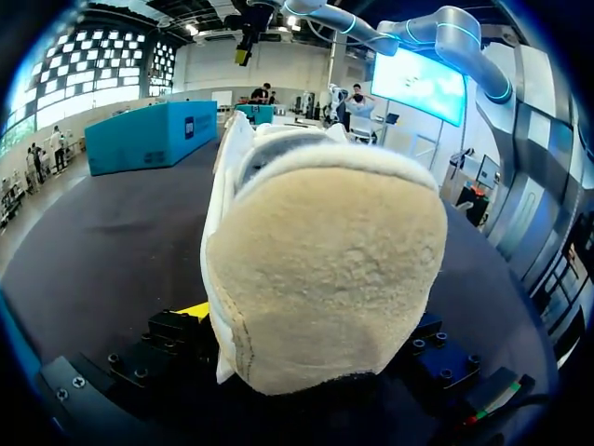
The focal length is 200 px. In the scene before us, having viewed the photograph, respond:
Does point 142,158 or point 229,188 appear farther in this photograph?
point 142,158

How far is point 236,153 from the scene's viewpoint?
0.303 ft

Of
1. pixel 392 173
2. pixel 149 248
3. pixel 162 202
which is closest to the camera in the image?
pixel 392 173

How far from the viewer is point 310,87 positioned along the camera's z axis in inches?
174.99

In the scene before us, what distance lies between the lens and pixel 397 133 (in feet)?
10.333

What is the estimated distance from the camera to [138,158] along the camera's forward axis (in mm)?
311

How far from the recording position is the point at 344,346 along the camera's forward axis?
0.146 ft

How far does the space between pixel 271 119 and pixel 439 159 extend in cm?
287.3

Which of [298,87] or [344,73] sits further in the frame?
[298,87]

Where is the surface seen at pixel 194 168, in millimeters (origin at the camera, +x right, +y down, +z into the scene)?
(-200, -107, 337)

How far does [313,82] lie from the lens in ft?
14.372

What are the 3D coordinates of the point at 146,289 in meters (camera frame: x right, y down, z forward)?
(-0.120, 0.052, 0.117)

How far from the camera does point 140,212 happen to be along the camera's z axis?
19.7cm

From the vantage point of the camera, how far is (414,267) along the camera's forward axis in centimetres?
4.2

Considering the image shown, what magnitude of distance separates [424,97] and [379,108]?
2.087m

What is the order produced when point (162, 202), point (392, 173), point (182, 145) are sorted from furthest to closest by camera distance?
1. point (182, 145)
2. point (162, 202)
3. point (392, 173)

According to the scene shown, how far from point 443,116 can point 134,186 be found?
7.708 ft

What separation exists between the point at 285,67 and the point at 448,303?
581.9 centimetres

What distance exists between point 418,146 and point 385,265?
12.073 ft

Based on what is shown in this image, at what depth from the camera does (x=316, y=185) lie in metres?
0.042

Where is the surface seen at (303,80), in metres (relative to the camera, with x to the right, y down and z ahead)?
(0.172, -3.870, 4.329)

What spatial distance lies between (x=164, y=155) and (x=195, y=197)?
191 millimetres

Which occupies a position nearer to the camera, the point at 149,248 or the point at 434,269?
the point at 434,269
